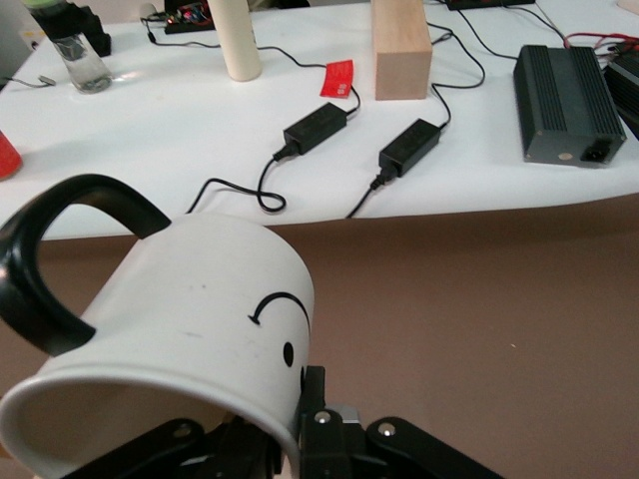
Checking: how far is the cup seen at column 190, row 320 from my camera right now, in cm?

Approximately 11.5 centimeters.

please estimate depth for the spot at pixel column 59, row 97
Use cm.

Maybe 78.8 centimeters.

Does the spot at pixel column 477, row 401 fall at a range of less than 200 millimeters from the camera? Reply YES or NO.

NO.

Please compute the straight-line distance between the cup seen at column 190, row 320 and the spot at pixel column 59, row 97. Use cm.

Around 90.0 centimeters.

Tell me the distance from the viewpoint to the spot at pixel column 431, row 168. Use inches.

The camera is 24.1 inches from the spot at pixel column 431, row 168.

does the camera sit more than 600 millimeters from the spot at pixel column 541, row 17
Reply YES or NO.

YES.

